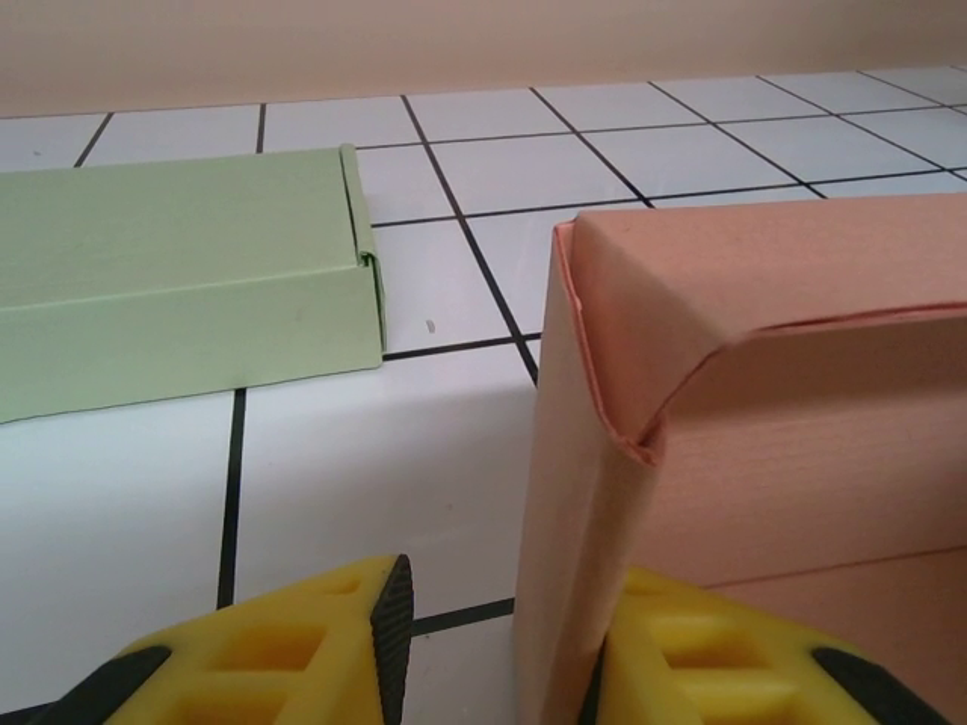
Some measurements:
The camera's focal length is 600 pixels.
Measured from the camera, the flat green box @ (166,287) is 173 mm away.
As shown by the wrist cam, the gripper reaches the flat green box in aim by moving up.
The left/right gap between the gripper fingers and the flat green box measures 94 mm to the left.
